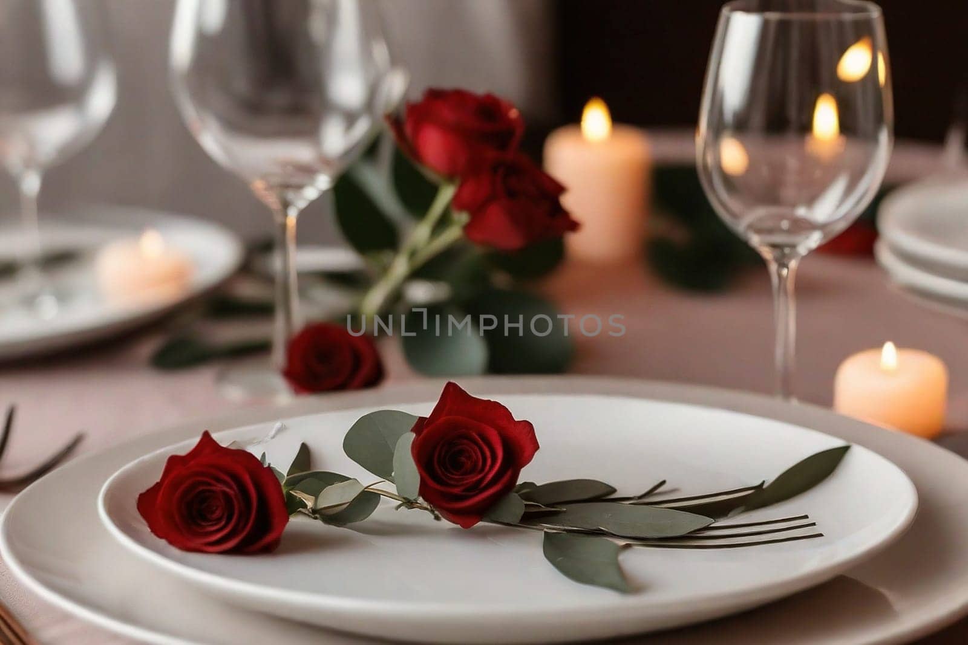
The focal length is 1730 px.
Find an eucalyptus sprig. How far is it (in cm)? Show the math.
Pixel: (558, 507)
Edge pixels: (277, 478), (819, 531)
Apparent size = √((819 - 277)² + (531 - 478)²) = 545 px
True size ≈ 17.9 cm
Distance from the camera = focal length · true size / apparent size = 1730 · 17.9 / 545 = 56.8 cm
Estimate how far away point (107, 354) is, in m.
0.903
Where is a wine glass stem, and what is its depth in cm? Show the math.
Pixel: (285, 280)
Edge pixels: (282, 369), (285, 198)
Apparent size = √((285 - 282)² + (369 - 198)²) = 171 px
True size ≈ 8.4 cm
Distance from the camera = focal length · true size / apparent size = 1730 · 8.4 / 171 = 85.0 cm
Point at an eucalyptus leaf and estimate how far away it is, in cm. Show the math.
Pixel: (627, 519)
Edge pixels: (530, 521), (709, 523)
Apparent size = √((709 - 530)² + (523 - 521)²) = 179 px
True size ≈ 5.8 cm
Distance from the camera = focal length · true size / apparent size = 1730 · 5.8 / 179 = 56.1 cm
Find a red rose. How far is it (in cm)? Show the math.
Pixel: (215, 501)
Edge pixels: (141, 493), (288, 514)
Apparent size = √((288 - 141)² + (514 - 493)²) = 148 px
True size ≈ 4.7 cm
Distance from the camera = focal length · true size / apparent size = 1730 · 4.7 / 148 = 54.9 cm
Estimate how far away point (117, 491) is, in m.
0.574
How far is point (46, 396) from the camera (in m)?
0.827
